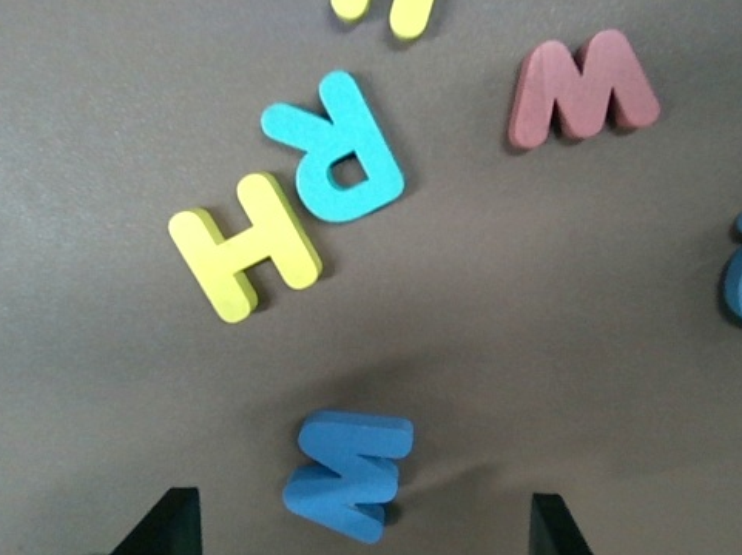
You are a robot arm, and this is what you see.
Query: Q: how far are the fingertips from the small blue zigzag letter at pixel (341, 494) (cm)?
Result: The separation between the fingertips and the small blue zigzag letter at pixel (341, 494) measures 1.3 cm.
